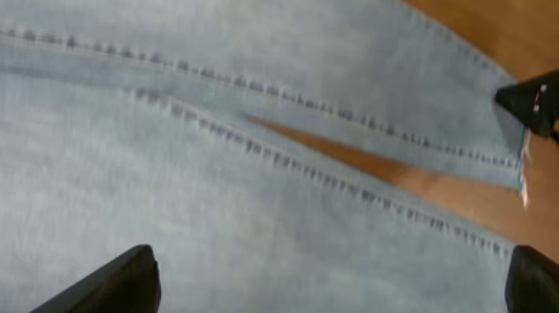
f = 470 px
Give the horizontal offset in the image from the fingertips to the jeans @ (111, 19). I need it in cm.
Best guess: 17.1 centimeters left.

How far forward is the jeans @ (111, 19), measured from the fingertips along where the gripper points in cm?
Estimated 27.2 centimeters.

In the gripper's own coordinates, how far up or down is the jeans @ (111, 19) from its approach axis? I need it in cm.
Move the gripper 2.5 centimeters down.

